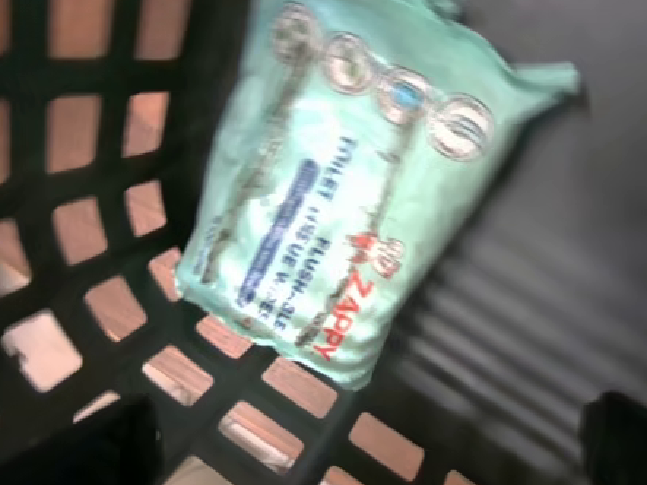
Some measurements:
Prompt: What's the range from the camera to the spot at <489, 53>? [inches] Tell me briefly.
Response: Estimated at 4.1 inches.

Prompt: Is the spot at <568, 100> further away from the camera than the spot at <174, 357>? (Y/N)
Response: N

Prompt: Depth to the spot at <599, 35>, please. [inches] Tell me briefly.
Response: Roughly 4.1 inches from the viewpoint.

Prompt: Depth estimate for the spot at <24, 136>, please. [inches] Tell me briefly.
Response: 4.8 inches or so.

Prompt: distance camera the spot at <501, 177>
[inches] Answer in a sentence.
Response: The camera is 5.0 inches from the spot at <501, 177>.

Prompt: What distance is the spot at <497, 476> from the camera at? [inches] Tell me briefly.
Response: About 5.9 inches.

